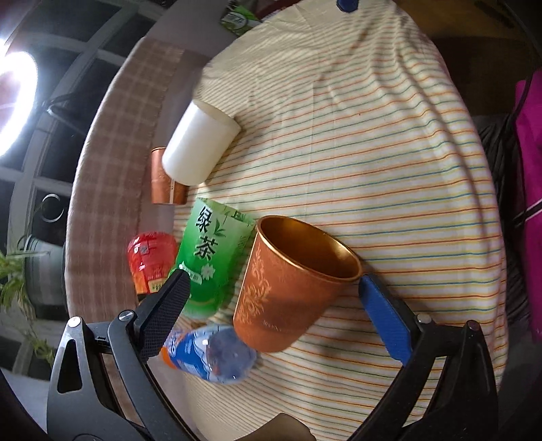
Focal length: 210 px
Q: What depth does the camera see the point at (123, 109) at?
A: It's roughly 27.6 centimeters from the lens.
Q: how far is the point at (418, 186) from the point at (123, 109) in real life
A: About 44.2 centimeters, straight-line.
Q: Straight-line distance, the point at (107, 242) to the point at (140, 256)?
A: I'd say 8.5 centimeters.
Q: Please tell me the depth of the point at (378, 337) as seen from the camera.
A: About 11.7 centimeters.
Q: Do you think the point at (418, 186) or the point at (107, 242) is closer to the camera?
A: The point at (418, 186), by the look of it.
